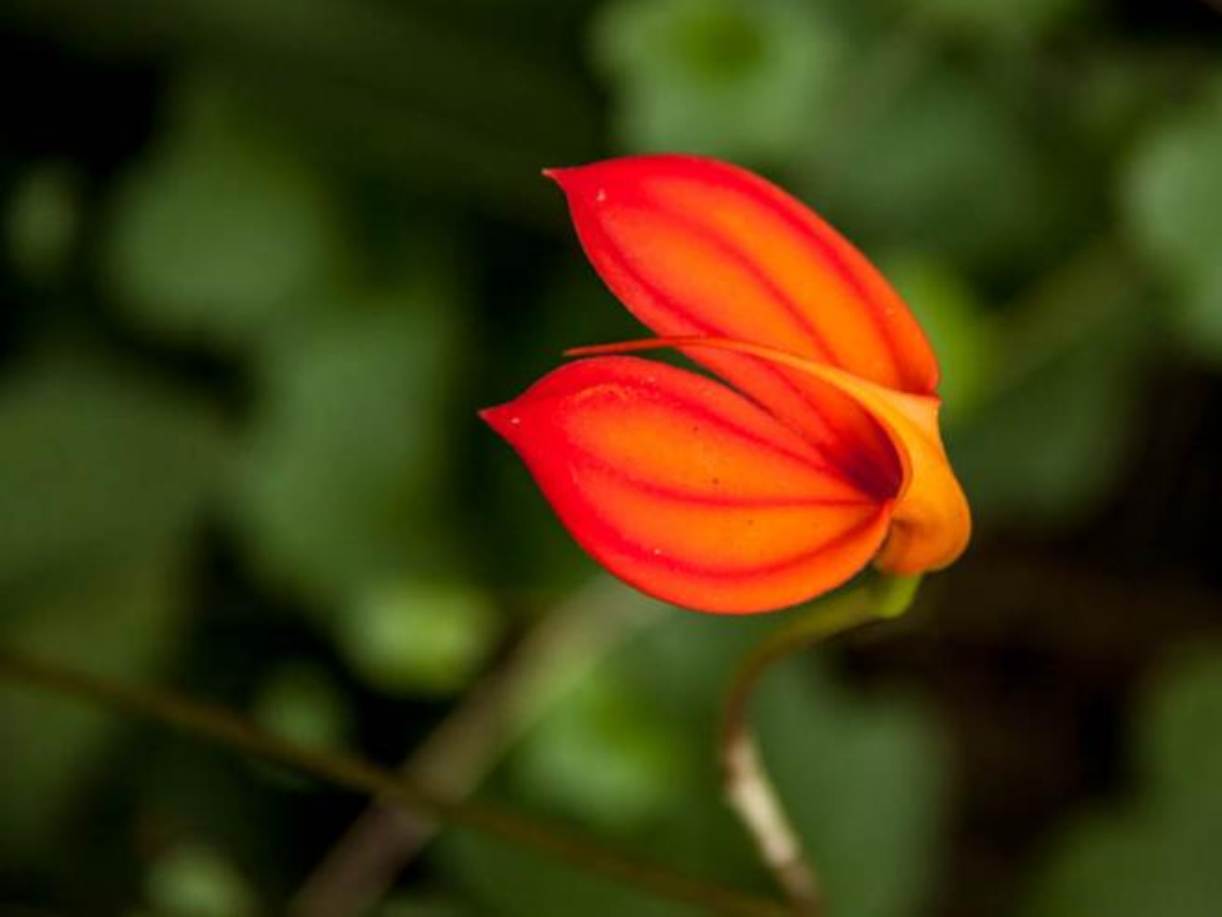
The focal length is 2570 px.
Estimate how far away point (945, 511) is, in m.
0.193
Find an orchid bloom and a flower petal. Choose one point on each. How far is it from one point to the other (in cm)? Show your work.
Orchid bloom: at (757, 429), depth ≈ 19.3 cm
Flower petal: at (692, 487), depth ≈ 18.9 cm
Gap across the image ≈ 0.6 cm
Depth gap = 19.3 − 18.9 = 0.4 cm
Distance = √(gap across the image² + depth gap²) = √(0.6² + 0.4²) = 0.7 cm
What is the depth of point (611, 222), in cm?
19.3
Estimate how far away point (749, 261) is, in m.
0.194
